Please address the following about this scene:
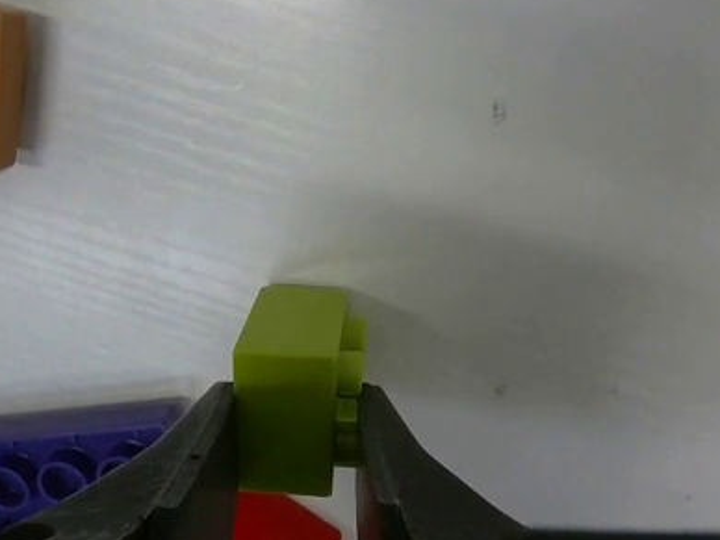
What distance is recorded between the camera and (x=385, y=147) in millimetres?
152

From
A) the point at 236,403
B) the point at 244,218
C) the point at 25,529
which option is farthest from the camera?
the point at 244,218

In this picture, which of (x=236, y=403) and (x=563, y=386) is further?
(x=563, y=386)

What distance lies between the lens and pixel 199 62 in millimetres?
148

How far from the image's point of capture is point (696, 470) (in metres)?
0.172

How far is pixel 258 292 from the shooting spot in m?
0.160

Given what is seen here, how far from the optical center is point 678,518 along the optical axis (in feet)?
0.581

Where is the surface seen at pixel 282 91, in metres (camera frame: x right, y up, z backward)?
(-0.016, 0.036, -0.149)

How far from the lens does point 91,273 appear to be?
0.166 meters

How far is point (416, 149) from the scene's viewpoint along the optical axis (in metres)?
0.151

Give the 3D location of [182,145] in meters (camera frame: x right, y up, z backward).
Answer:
(-0.038, 0.026, -0.154)

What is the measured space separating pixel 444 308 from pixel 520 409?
0.031 metres

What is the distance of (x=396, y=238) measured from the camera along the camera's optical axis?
0.518ft

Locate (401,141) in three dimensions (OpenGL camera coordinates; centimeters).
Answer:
(0.8, 2.6, -15.1)

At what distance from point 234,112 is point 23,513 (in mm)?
116

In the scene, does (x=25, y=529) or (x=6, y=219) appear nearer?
(x=25, y=529)

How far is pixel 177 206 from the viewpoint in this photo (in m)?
0.159

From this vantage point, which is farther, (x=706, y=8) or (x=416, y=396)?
(x=416, y=396)

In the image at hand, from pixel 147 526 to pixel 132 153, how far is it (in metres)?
0.099

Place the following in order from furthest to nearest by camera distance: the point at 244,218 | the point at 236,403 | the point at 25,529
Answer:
1. the point at 244,218
2. the point at 236,403
3. the point at 25,529

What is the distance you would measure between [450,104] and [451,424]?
7.4cm

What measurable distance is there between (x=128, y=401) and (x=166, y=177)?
0.058 metres

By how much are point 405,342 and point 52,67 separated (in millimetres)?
96
